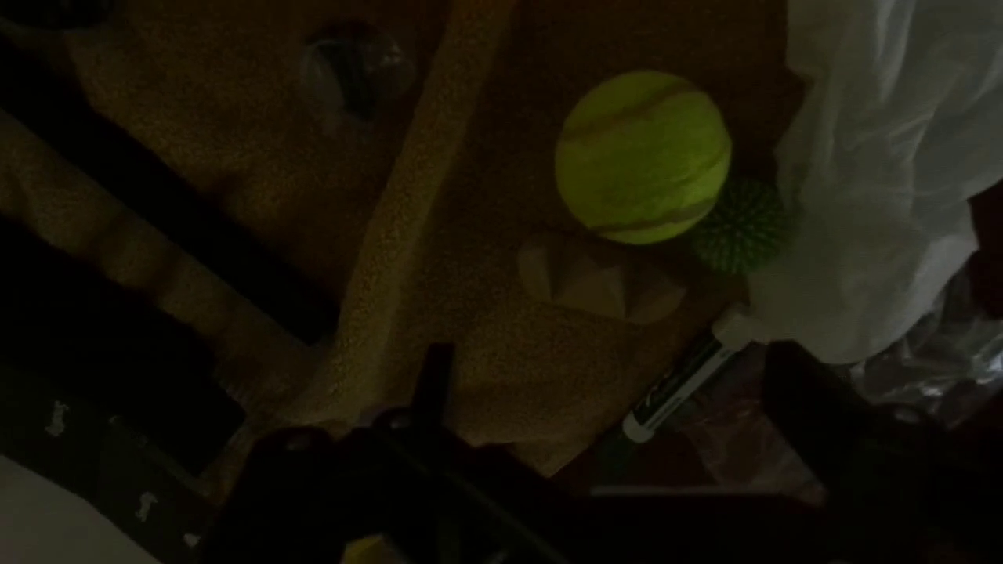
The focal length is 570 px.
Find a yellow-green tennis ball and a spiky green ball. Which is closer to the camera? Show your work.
Yellow-green tennis ball: at (642, 157), depth ~ 18.8 cm
Spiky green ball: at (740, 227), depth ~ 22.5 cm
Depths: 18.8 < 22.5
Closer to the camera: yellow-green tennis ball
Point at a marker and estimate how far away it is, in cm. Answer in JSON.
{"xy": [689, 375], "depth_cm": 27.6}
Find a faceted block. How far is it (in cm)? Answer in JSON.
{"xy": [599, 278], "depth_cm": 24.9}
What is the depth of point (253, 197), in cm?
27.2
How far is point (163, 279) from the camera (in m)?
0.302
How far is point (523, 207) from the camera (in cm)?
25.8
